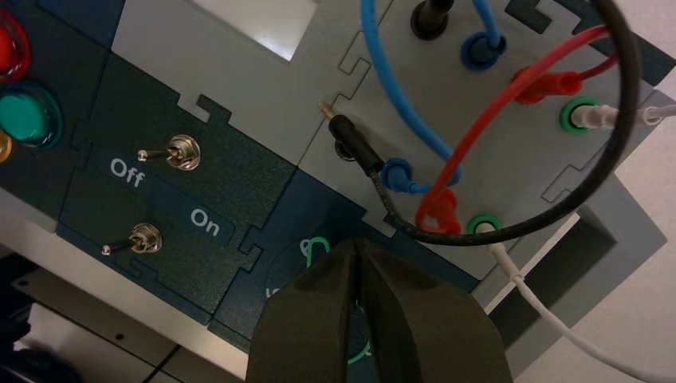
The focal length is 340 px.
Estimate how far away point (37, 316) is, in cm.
42.7
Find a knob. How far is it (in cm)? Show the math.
Location: (182, 153)
Edge pixels: (138, 152), (200, 152)
Size in the image = 200 − 138 = 62 px
Physical size ≈ 2.7 cm
Depth = focal length × physical size / size in the image = 340 × 2.7 / 62 = 14.8 cm
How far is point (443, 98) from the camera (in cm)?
13.5
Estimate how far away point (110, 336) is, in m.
0.426
